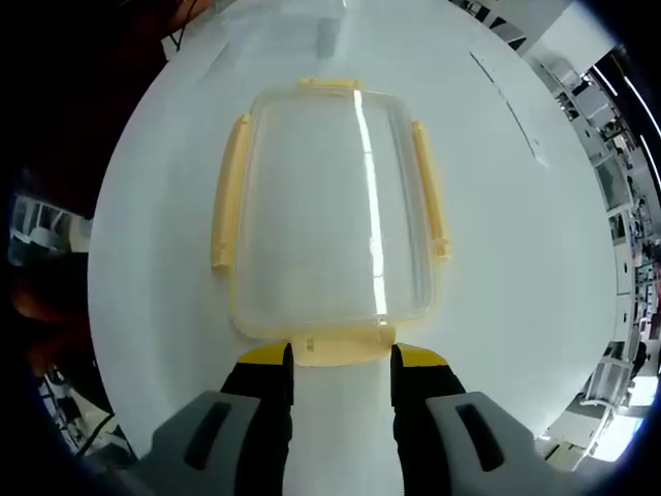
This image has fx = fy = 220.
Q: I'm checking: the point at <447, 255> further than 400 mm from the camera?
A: No.
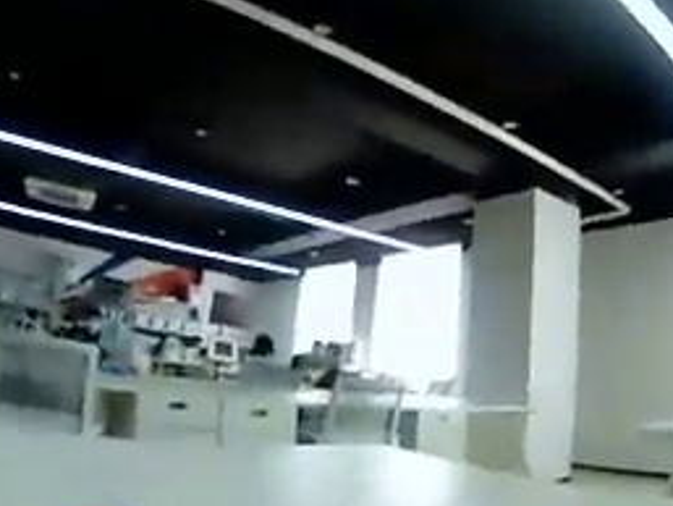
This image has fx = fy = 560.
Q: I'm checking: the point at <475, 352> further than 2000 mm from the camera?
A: Yes.
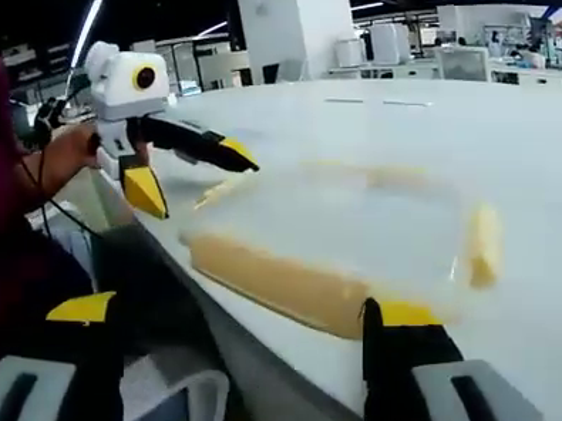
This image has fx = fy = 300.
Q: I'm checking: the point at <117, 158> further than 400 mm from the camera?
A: No.
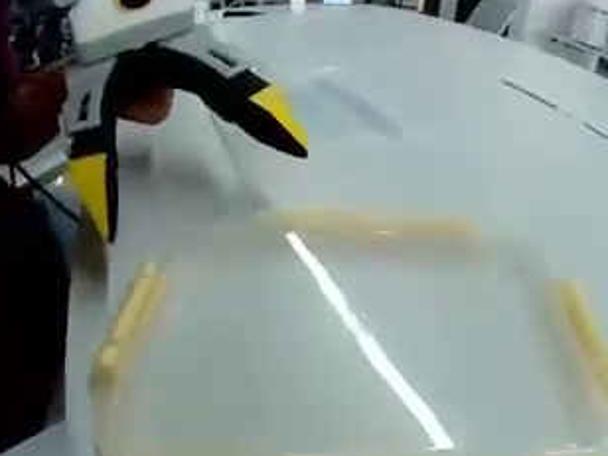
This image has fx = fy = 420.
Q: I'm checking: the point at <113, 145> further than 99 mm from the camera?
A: Yes.
